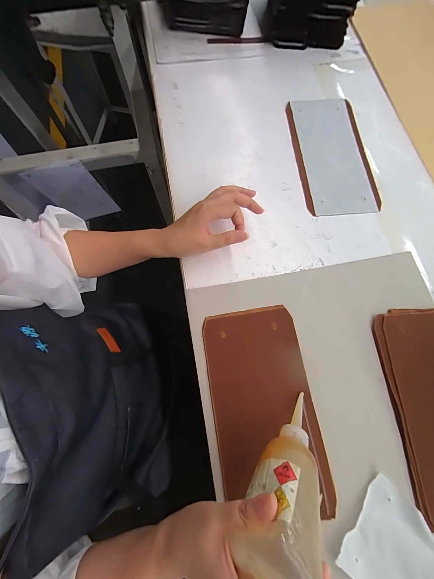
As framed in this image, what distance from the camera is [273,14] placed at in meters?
0.46

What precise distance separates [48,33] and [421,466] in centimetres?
132.9

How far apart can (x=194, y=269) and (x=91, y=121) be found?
53.18 inches

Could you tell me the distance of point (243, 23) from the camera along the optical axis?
46.8 centimetres

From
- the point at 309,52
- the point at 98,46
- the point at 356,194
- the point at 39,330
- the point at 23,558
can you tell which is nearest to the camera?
the point at 23,558

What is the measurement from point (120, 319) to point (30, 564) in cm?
35.0

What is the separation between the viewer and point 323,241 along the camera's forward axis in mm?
373

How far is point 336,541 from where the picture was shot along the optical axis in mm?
263

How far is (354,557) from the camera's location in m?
0.26

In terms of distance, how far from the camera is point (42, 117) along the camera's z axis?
0.78m

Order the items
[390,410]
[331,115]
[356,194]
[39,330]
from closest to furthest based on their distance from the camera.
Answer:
[39,330] < [390,410] < [356,194] < [331,115]

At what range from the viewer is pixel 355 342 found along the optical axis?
0.32m

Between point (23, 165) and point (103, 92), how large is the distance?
84.1 centimetres

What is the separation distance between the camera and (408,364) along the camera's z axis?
33.3 centimetres

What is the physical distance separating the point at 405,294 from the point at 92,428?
468mm

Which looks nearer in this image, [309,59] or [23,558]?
[23,558]

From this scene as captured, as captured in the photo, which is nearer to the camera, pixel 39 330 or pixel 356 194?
pixel 39 330

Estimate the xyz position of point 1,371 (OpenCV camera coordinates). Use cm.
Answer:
(-17.7, 6.8, 19.0)

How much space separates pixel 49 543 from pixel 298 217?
19.16 inches

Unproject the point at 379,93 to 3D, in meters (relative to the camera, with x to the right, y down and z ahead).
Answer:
(0.330, -0.397, 0.469)

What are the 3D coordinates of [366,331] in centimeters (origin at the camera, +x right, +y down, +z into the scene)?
(21.2, 6.0, 32.7)

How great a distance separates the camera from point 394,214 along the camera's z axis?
387mm
